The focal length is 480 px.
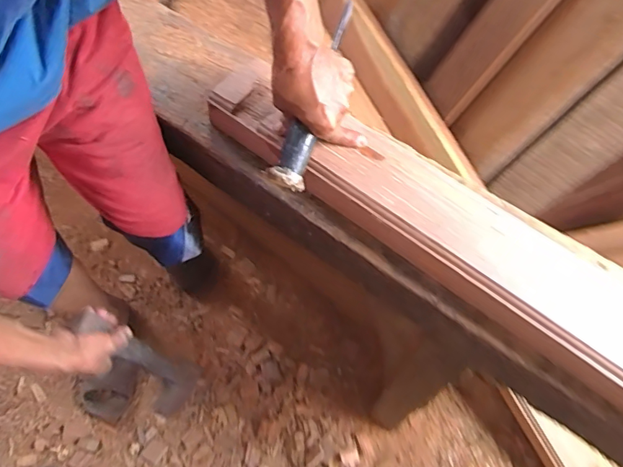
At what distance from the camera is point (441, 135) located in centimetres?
102.6

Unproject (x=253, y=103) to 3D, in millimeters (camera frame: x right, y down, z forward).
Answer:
(-78, -172, 628)

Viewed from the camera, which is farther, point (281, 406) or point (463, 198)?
point (281, 406)

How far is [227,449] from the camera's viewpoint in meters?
1.016

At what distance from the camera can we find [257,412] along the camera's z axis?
104.7 cm

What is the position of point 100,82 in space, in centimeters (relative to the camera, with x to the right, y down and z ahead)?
(-25.2, -18.0, 55.2)

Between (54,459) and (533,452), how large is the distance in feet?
3.151

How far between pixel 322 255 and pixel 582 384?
0.330 m

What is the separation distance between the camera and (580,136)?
35.38 inches

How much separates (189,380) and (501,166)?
0.738 meters

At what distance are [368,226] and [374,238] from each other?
0.016 m

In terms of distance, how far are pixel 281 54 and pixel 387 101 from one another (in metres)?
0.613

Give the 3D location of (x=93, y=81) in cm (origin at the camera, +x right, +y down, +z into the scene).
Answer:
(-25.9, -18.1, 55.0)

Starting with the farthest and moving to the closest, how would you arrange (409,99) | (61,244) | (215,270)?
(215,270), (409,99), (61,244)

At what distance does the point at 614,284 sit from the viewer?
0.557 m

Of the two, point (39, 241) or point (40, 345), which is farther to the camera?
point (39, 241)

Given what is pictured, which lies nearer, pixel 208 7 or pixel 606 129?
pixel 606 129

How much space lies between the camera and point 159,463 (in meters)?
0.986

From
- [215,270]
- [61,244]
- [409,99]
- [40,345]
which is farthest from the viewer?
[215,270]

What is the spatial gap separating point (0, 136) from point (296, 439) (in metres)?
0.802

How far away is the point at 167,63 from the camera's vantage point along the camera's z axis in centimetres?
70.8

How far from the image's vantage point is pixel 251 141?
628mm

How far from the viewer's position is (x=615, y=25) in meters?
0.775
